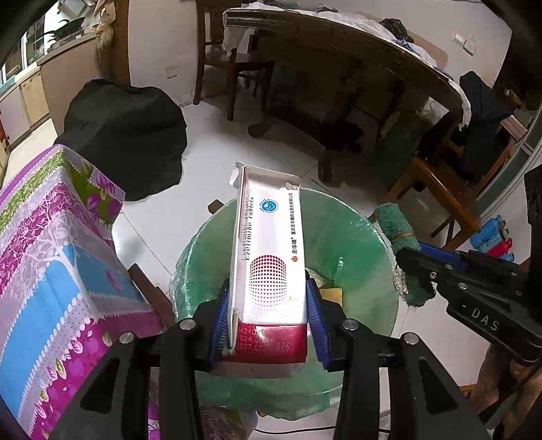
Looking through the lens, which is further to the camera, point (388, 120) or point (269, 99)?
point (269, 99)

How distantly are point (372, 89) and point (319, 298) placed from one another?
170.6 centimetres

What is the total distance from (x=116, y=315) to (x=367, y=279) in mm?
311

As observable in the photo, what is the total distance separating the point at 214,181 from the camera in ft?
3.010

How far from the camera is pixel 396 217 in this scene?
0.151 metres

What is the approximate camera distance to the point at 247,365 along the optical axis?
0.085 metres

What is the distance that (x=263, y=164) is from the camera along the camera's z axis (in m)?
1.036

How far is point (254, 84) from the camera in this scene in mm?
1638

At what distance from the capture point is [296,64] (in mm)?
613

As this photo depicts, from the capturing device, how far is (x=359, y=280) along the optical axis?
0.266 metres

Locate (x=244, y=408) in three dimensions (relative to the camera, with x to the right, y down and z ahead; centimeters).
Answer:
(-2.5, 17.2, 13.4)

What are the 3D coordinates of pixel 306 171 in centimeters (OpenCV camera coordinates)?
(18.2, -24.7, 105.6)

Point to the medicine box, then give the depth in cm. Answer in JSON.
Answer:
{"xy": [270, 257], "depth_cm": 12.0}

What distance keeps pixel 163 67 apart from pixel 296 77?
0.878m

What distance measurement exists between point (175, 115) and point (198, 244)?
111.4cm

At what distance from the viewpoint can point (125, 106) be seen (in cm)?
74.2

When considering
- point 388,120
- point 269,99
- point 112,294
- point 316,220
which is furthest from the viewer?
point 269,99

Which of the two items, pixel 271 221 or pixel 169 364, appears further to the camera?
pixel 271 221
